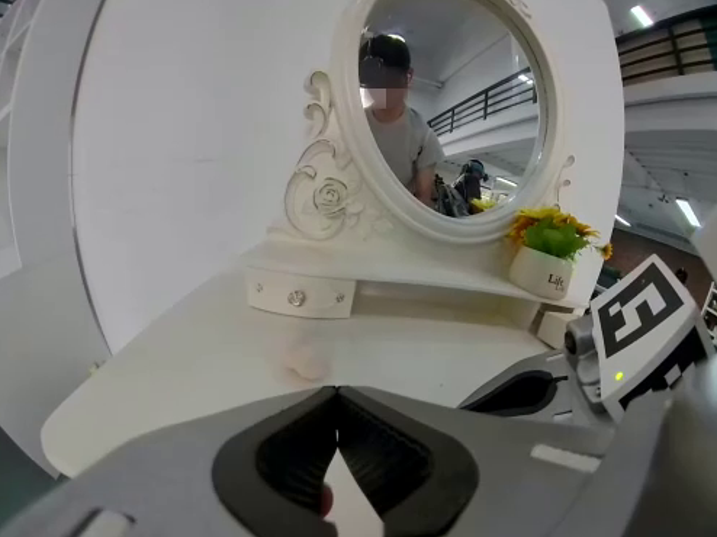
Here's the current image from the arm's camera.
longest dimension the small white drawer at pixel (x=282, y=293)
Answer:
167 mm.
Determine the physical width of the small white drawer at pixel (x=282, y=293).
Answer:
65 mm.
